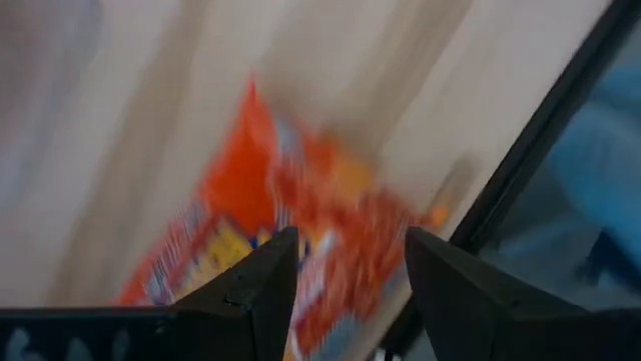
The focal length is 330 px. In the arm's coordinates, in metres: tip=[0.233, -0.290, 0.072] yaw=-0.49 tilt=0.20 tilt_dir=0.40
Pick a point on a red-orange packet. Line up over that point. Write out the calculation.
Red-orange packet: pixel (351, 236)
Where the gripper would land: (332, 203)
Gap right in the image ≈ 0.009 m
Gap up in the image ≈ -0.017 m
Image right, in the arm's axes = (cos(yaw), sin(yaw)) = (cos(-0.49), sin(-0.49)) = (0.882, -0.471)
Image up, in the arm's axes = (-sin(yaw), cos(yaw)) = (0.471, 0.882)
Move = gap right × image right + gap up × image up = 0.009 × (0.882, -0.471) + (-0.017) × (0.471, 0.882) = (0.000, -0.019) m
New position = tip + move = (0.233, -0.290) + (0.000, -0.019) = (0.233, -0.309) m
Length of the move = √(0.000² + (-0.019)²) = 0.019 m
Already lined up (within 0.02 m)? 0.019 < 0.02, so yes
